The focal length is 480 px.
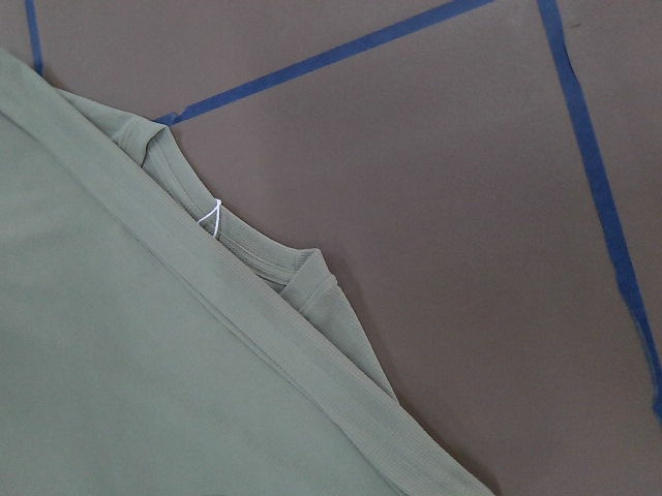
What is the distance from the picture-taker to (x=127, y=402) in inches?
14.17

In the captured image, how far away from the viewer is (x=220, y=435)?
33.2 centimetres

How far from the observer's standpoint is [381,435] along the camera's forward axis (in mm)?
298

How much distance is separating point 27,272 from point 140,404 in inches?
6.08

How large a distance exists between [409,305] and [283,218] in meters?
0.104

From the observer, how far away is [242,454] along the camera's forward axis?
0.326m

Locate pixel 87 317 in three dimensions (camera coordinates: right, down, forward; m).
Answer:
(-0.194, 0.056, 0.378)

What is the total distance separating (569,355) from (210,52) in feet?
1.038

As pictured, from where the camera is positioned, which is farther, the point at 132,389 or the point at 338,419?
the point at 132,389

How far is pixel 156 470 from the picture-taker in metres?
0.347

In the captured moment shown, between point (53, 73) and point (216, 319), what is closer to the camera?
point (216, 319)

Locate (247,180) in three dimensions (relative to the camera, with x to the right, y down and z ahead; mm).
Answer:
(-60, -47, 340)

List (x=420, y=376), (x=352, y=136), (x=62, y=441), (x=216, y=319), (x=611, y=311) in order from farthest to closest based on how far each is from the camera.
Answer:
(x=62, y=441), (x=216, y=319), (x=352, y=136), (x=420, y=376), (x=611, y=311)

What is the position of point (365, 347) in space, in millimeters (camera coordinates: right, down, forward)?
(21, 65, 306)

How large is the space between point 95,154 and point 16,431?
238mm

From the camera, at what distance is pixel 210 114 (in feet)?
1.154

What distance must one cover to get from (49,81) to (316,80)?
0.804 feet

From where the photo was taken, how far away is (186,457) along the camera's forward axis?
0.340 metres

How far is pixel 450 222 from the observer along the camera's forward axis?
295mm

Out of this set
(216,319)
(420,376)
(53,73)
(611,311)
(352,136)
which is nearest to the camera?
(611,311)

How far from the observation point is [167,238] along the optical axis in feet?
1.158

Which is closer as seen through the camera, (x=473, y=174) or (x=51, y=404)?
(x=473, y=174)

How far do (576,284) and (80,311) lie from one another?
358mm
